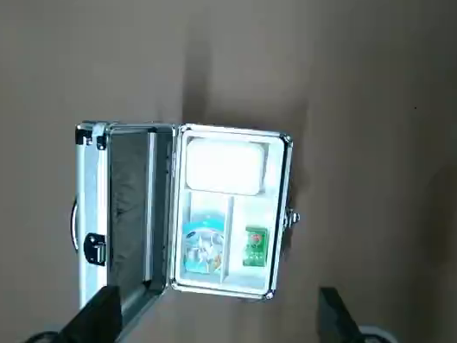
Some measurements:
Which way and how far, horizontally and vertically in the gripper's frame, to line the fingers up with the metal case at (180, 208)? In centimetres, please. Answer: left: 8.5 cm, then down: 3.1 cm
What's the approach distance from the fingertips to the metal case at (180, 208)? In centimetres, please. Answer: 34.5 cm
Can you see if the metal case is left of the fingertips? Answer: yes
